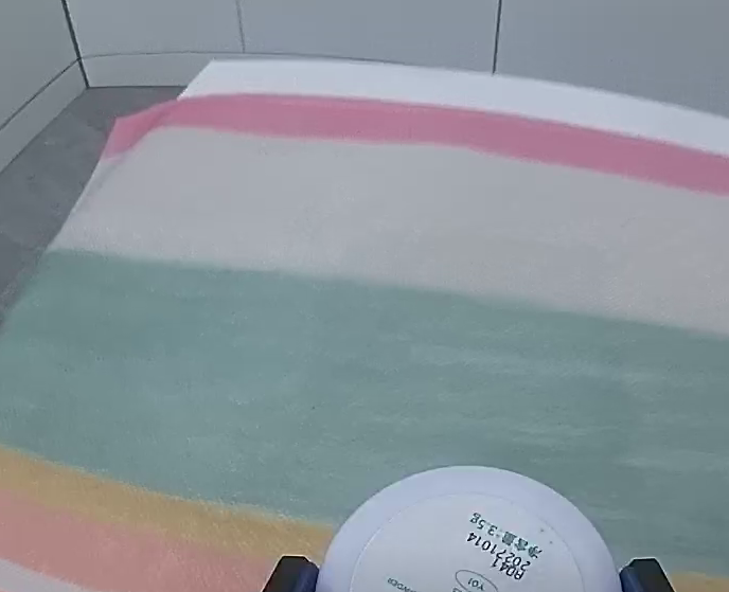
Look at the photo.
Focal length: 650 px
- the surface at 12,279 distance from viewpoint: 93.8 centimeters
- the surface at 647,408 depth from viewpoint: 17.6 centimeters
- depth reading for the surface at 349,230: 23.5 centimeters
- the surface at 327,532 depth from viewpoint: 15.8 centimeters
- camera-to-surface at 254,300 distance: 21.4 centimeters
- line length the surface at 12,279 to the surface at 349,230: 90.0 centimeters
- the surface at 221,329 z distance from camera: 20.6 centimeters
